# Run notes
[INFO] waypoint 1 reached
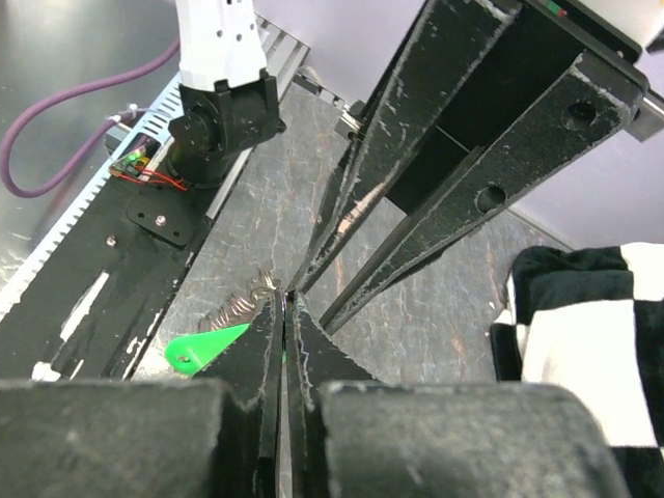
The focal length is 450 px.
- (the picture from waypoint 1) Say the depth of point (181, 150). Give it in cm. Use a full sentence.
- The z-distance from the camera to point (181, 150) is 43.4 centimetres.
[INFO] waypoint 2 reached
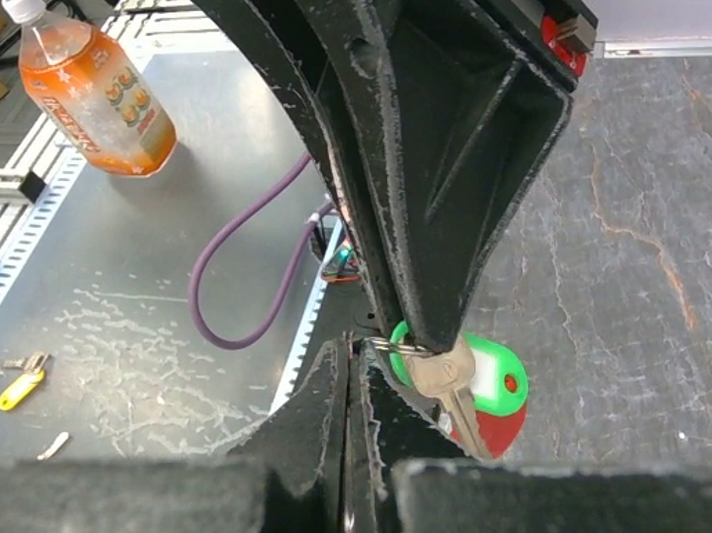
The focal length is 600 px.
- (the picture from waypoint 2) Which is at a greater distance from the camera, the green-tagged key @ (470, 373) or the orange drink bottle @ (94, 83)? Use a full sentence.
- Of the green-tagged key @ (470, 373) and the orange drink bottle @ (94, 83), the more remote from the camera is the orange drink bottle.
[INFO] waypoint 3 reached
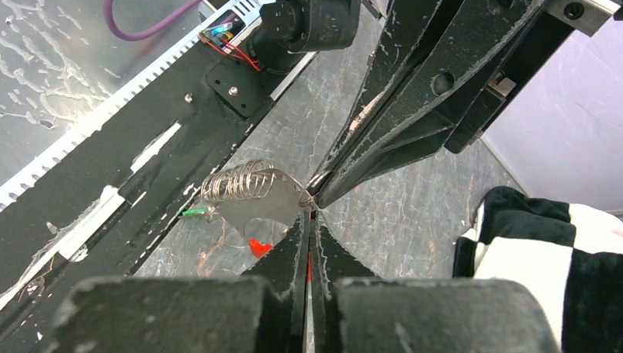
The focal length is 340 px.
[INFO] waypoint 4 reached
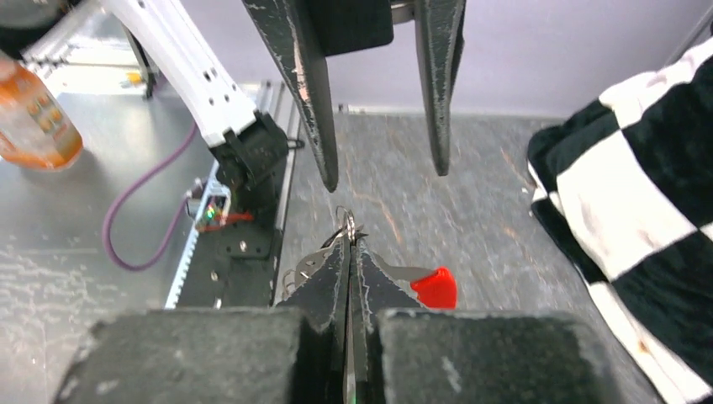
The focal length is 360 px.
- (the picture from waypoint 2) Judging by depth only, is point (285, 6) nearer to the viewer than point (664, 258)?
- yep
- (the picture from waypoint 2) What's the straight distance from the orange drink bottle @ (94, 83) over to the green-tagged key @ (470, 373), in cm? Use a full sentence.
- The distance separating the orange drink bottle @ (94, 83) and the green-tagged key @ (470, 373) is roughly 50.7 centimetres.
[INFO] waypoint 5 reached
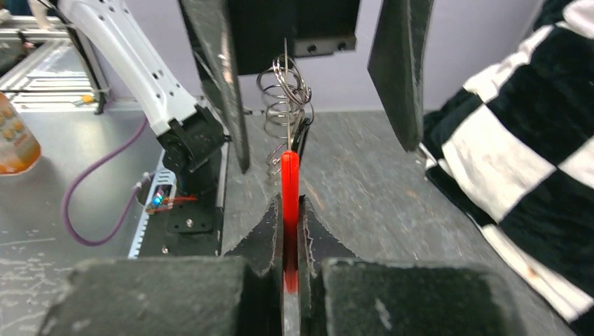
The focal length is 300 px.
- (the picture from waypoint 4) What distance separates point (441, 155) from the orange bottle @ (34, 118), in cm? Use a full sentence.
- From point (441, 155) to the orange bottle @ (34, 118) it is 59.6 centimetres.
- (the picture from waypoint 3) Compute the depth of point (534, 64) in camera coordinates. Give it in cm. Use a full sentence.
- The range from the camera to point (534, 64) is 14.5 centimetres.
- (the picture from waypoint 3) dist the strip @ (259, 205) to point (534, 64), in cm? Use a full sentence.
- The distance of the strip @ (259, 205) from point (534, 64) is about 15.3 centimetres.
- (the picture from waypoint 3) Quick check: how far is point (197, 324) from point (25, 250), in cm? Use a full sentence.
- Measured point to point, point (197, 324) and point (25, 250) are 34.6 centimetres apart.
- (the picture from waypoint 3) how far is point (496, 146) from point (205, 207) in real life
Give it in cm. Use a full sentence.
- The real-world distance between point (205, 207) and point (496, 146) is approximately 67.4 centimetres.
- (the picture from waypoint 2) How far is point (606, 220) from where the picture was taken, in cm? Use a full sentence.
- The distance from the camera to point (606, 220) is 48.8 centimetres.
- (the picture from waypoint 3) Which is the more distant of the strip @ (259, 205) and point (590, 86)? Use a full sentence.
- Measured from the camera, the farther of the strip @ (259, 205) and point (590, 86) is point (590, 86).
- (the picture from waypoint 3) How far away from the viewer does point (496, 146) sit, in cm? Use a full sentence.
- Seen from the camera, point (496, 146) lies at a depth of 76.1 centimetres.
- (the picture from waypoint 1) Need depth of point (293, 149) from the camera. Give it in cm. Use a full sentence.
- The range from the camera to point (293, 149) is 58.8 centimetres.
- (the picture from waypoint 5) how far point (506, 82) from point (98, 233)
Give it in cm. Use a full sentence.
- Point (506, 82) and point (98, 233) sit about 68.2 centimetres from each other.
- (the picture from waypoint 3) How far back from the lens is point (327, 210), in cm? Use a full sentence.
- From the lens, point (327, 210) is about 44.9 centimetres away.
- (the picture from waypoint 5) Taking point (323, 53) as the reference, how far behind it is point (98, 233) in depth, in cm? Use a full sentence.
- Point (98, 233) sits deeper in the scene than point (323, 53), by 25.9 centimetres.
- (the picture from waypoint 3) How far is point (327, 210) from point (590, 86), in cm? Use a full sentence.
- Going straight from point (327, 210) to point (590, 86) covers 51.6 centimetres.
